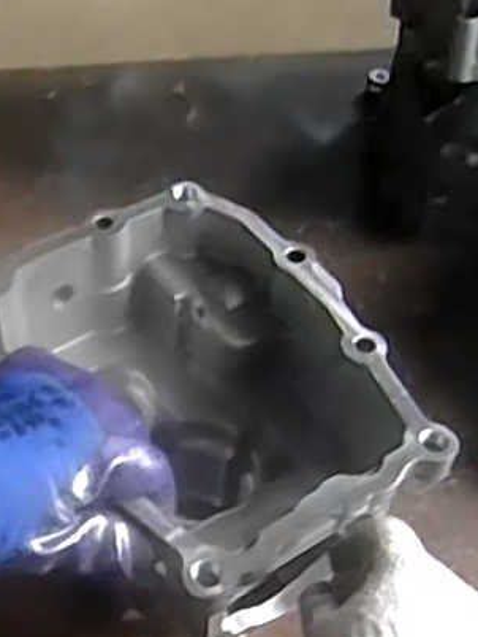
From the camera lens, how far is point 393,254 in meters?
0.866

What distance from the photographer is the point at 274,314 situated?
56.1 centimetres

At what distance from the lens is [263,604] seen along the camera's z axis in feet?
1.747

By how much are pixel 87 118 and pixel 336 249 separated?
0.908 feet

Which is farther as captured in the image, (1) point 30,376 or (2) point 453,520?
(2) point 453,520

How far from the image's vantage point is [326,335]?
549 millimetres

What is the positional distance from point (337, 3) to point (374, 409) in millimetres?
1611

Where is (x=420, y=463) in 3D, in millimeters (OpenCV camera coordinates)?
(87, 70, 466)

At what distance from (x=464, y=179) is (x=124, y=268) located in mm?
369

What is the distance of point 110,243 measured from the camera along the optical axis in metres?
0.562

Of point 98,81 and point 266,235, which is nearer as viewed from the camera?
point 266,235

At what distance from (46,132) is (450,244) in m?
0.386

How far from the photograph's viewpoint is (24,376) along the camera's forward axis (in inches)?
17.53

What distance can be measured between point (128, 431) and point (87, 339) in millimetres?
173

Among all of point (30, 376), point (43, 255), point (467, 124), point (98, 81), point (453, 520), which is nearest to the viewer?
point (30, 376)

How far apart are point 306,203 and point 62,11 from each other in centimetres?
124.0

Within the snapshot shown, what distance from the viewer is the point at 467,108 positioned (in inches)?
33.09

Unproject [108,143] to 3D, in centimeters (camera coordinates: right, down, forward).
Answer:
(-12.4, -16.4, 93.1)

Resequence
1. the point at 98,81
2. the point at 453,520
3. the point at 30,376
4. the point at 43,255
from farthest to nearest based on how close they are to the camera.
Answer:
the point at 98,81 > the point at 453,520 > the point at 43,255 > the point at 30,376

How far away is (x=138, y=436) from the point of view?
1.431ft

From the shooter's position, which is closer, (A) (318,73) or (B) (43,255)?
(B) (43,255)

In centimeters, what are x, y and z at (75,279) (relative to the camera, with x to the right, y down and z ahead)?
(-9.6, -2.2, 56.6)

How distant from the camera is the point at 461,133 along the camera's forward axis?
839 mm
